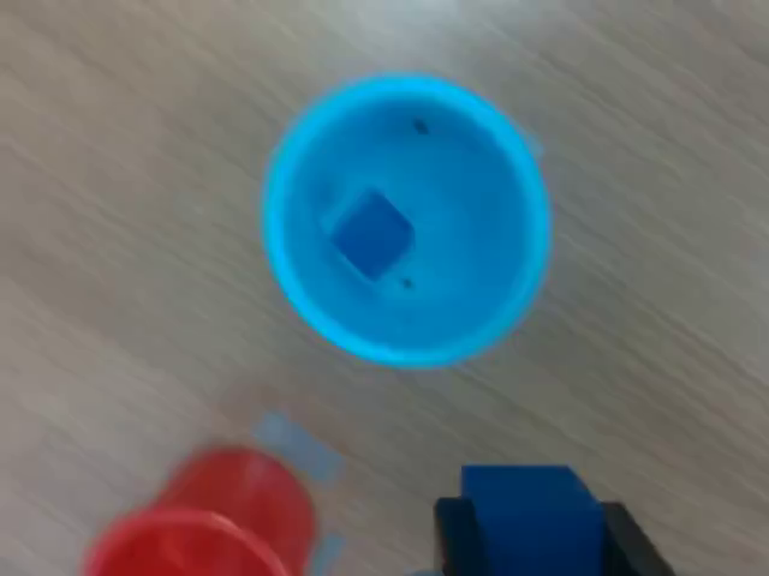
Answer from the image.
For the light blue cup at pixel (406,215), the width is 0.100 metres.
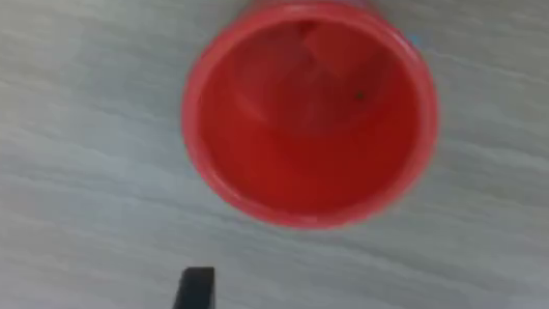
For the red cup at pixel (310,103), the width is 0.093 metres.
